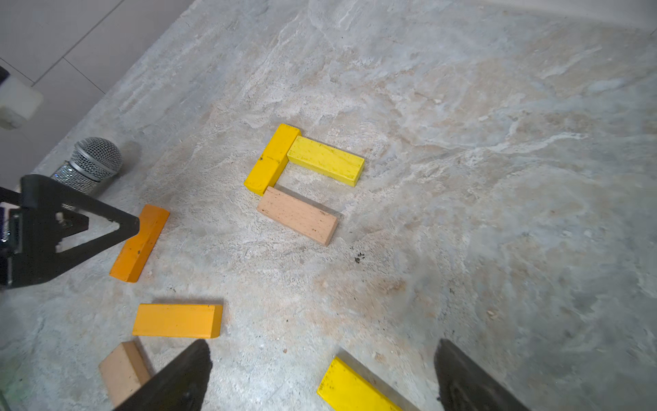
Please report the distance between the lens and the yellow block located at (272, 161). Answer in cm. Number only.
28.4
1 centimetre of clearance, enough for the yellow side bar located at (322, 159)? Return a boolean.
false
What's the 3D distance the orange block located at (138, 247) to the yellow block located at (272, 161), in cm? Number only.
18.9
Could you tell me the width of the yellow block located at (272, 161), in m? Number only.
0.033
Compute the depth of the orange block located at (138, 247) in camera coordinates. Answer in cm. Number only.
28.0
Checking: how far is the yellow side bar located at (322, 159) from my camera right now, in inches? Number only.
10.7
